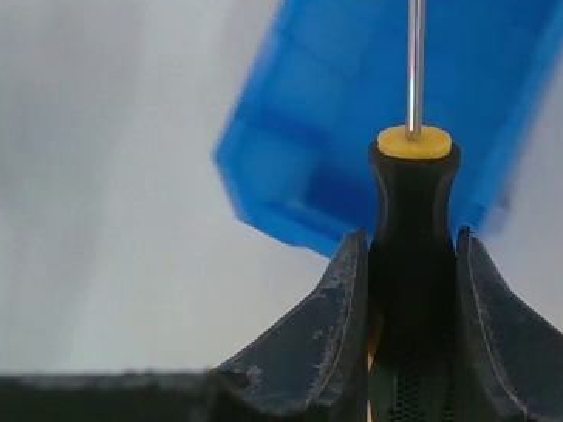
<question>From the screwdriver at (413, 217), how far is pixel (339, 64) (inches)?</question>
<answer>about 12.9 inches</answer>
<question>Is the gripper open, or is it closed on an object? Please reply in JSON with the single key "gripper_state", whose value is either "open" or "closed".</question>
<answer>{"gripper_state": "closed"}</answer>
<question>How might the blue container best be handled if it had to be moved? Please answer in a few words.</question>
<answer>Grip it by its rim.</answer>
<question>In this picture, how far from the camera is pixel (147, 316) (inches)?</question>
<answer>about 20.7 inches</answer>
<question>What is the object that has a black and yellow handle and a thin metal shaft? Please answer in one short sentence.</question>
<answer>It is a screwdriver.</answer>
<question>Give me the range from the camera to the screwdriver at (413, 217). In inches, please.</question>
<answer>about 4.9 inches</answer>
